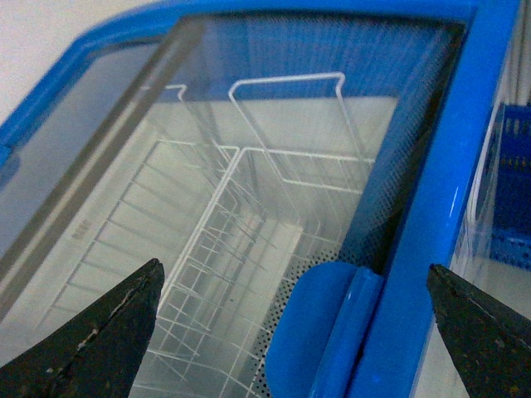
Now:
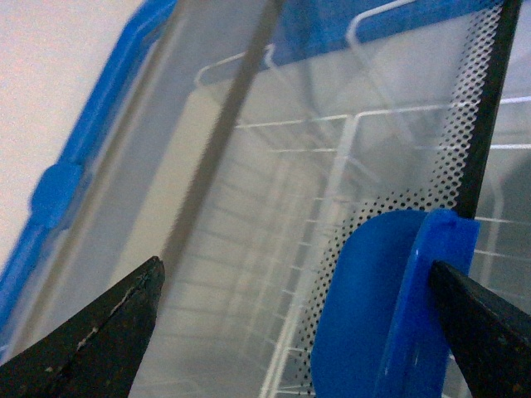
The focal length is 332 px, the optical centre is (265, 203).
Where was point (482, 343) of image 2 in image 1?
on the gripper
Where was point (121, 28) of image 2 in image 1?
[68, 41]
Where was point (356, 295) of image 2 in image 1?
moved
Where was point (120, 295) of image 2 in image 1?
on the gripper
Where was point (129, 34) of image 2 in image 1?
[73, 47]
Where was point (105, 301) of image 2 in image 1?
on the gripper
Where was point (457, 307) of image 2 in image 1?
on the gripper
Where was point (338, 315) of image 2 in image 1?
moved
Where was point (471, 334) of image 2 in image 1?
on the gripper
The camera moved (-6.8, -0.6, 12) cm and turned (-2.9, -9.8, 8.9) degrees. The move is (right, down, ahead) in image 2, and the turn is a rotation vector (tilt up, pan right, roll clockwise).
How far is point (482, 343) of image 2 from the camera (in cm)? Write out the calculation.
Same point in image 1: it moves with the camera, so can't triangulate
Depth ~ 7.7 cm
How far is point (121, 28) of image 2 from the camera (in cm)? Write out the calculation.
Same point in image 1: (68, 41)
Lens distortion: small
Corrected for the turn = (68, 41) rotated by (2.9, 9.8, -8.9) degrees = (113, 61)
Shift in y = 61 - 28 = 33 px
Pixels from centre = 61 - 203 = -142 px
Depth = (focal length * move down - pixels from centre * move ahead) / shift = (332 * (-0.6) - (-142) * 12) / 33 = (-199.2 - (-1704)) / 33 = 1504.8 / 33 = 45.6 cm
